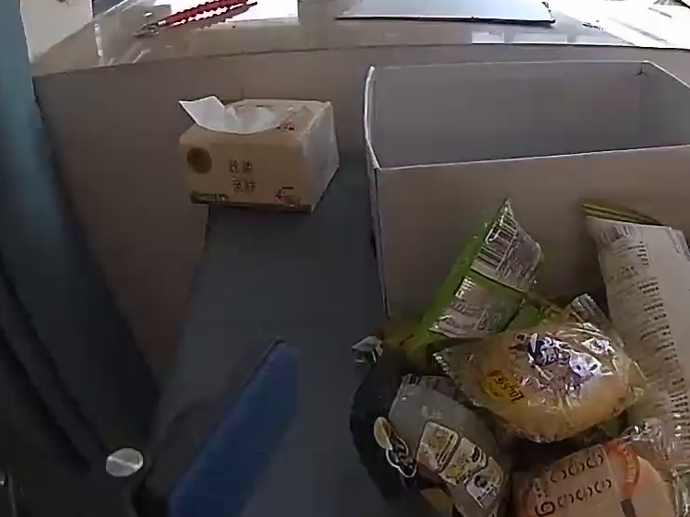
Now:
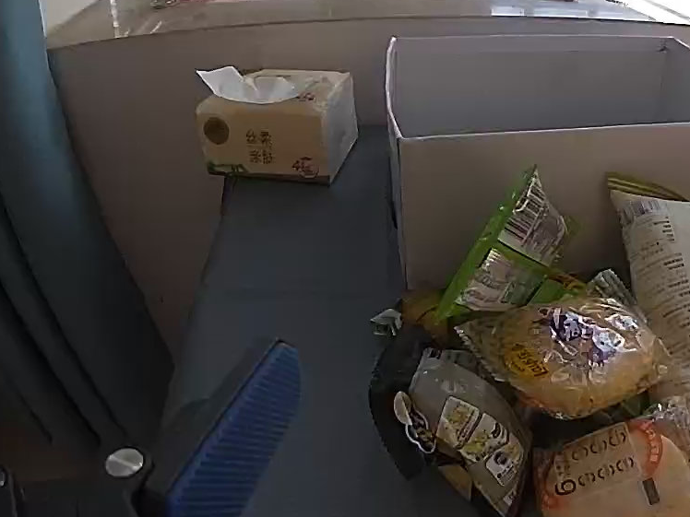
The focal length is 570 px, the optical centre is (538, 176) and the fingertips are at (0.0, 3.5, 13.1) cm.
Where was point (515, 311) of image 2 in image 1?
[492, 338]
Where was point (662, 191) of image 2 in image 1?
[637, 215]
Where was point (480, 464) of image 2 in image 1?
[460, 487]
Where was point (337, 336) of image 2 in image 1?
[320, 362]
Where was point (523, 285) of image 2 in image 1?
[499, 311]
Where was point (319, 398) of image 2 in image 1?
[307, 418]
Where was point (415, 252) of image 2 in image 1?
[395, 280]
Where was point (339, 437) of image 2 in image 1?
[324, 462]
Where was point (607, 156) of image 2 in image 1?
[582, 182]
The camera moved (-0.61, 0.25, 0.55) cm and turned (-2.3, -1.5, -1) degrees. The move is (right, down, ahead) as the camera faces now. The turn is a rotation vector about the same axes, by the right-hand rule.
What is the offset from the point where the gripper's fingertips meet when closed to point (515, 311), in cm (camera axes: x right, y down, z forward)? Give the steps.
Match in image 1: (492, 338)
Lens distortion: too large to triangulate
Depth ~ 30.1 cm
Right of the camera ~ -1.2 cm
Down from the camera ~ 7.3 cm
From the fingertips = (right, down, depth) - fingertips = (-1.2, 7.3, 30.1) - (0.0, 3.5, 13.1) = (-1.2, 3.8, 17.0) cm
Would the fingertips close on that exact spot? no
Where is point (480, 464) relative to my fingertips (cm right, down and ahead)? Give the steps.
Match in image 1: (460, 487)
Lens distortion: too large to triangulate
Depth ~ 23.6 cm
Right of the camera ~ -2.7 cm
Down from the camera ~ 13.2 cm
From the fingertips = (right, down, depth) - fingertips = (-2.7, 13.2, 23.6) - (0.0, 3.5, 13.1) = (-2.7, 9.7, 10.5) cm
Would the fingertips close on that exact spot? no
